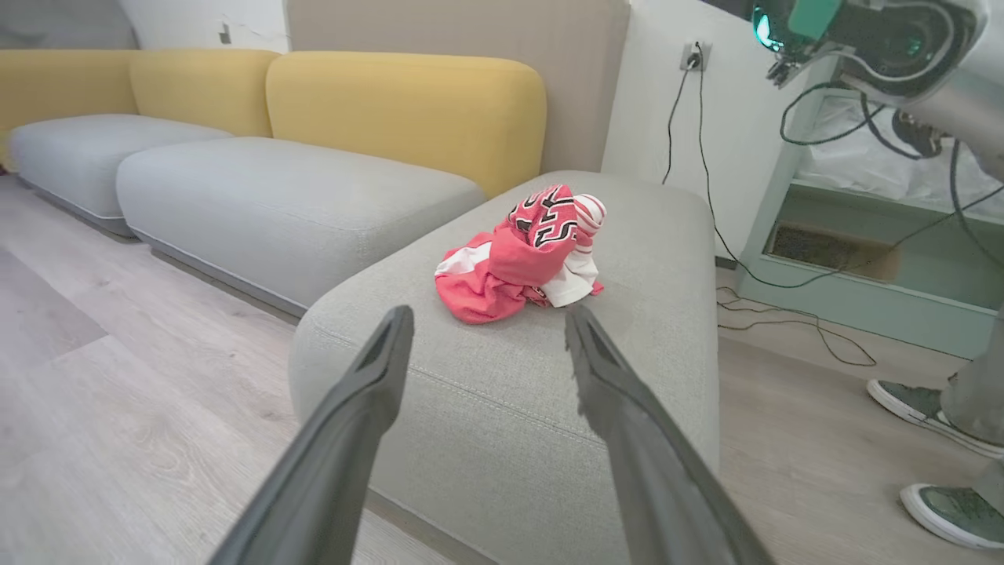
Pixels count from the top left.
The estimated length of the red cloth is 18.4 cm.
